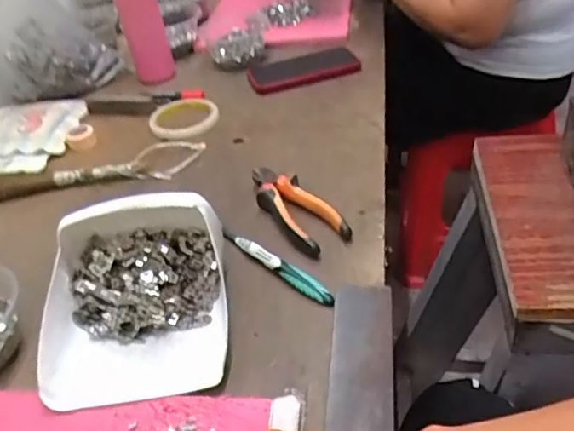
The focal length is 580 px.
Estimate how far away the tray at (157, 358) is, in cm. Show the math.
Edge pixels: (133, 195), (131, 402)
Physical span parallel to the image plane: about 17.8 cm
Span in pixels = sqrt((133 - 131)^2 + (402 - 195)^2) = 207 px
Depth = focal length * physical span / span in pixels = 580 * 17.8 / 207 = 49.9 cm
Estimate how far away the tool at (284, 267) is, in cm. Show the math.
Edge pixels: (223, 229), (334, 303)
Physical span parallel to the image plane: about 12.8 cm
Span in pixels = sqrt((334 - 223)^2 + (303 - 229)^2) = 133 px
Depth = focal length * physical span / span in pixels = 580 * 12.8 / 133 = 55.8 cm
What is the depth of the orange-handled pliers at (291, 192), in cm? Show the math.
Edge pixels: (252, 170), (350, 241)
Physical span parallel to the image plane: about 12.8 cm
Span in pixels = sqrt((350 - 252)^2 + (241 - 170)^2) = 121 px
Depth = focal length * physical span / span in pixels = 580 * 12.8 / 121 = 61.4 cm
